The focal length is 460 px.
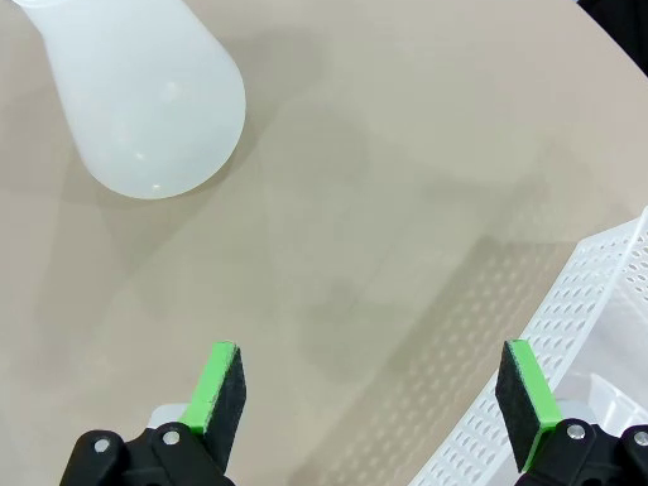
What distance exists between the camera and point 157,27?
151mm

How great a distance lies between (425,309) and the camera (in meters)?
0.271

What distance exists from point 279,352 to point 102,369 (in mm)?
107

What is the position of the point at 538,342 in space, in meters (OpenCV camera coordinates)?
(0.124, 0.059, 0.244)

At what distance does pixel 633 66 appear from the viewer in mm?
322

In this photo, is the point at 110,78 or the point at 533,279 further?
the point at 533,279

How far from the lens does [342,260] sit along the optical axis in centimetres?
26.8

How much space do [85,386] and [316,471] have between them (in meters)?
0.147

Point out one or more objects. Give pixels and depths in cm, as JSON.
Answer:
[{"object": "flask", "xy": [140, 72], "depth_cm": 16.2}]

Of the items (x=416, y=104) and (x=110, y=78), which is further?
(x=416, y=104)

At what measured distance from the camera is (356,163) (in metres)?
0.276

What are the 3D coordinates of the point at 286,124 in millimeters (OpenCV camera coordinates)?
(-24, -72, 273)

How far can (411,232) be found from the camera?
10.83 inches

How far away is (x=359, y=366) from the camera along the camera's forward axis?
263 millimetres

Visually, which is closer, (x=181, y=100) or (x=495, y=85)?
(x=181, y=100)

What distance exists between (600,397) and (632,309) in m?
0.071

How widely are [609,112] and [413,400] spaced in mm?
270

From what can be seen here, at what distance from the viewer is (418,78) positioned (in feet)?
0.943
